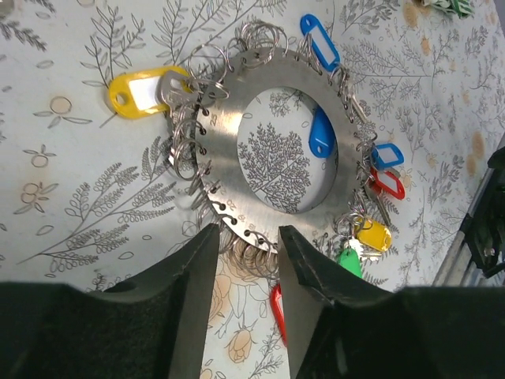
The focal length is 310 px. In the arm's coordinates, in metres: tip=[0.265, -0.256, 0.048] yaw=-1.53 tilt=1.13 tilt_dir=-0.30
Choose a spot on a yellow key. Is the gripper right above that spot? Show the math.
Yellow key: at (132, 91)
Where the gripper would land: (210, 232)
Gap right in the image ≈ -0.050 m
Gap up in the image ≈ 0.071 m
Image right, in the arm's axes = (cos(yaw), sin(yaw)) = (cos(-1.53), sin(-1.53)) = (0.041, -0.999)
Image up, in the arm's axes = (-sin(yaw), cos(yaw)) = (0.999, 0.041)
Move = gap right · image right + gap up · image up = -0.050 · (0.041, -0.999) + 0.071 · (0.999, 0.041) = (0.069, 0.053) m
New position = tip + move = (0.265, -0.256) + (0.069, 0.053) = (0.334, -0.203) m
Length of the move = √(0.069² + 0.053²) = 0.087 m
Lined up (within 0.02 m)? 0.087 ≥ 0.02, so no
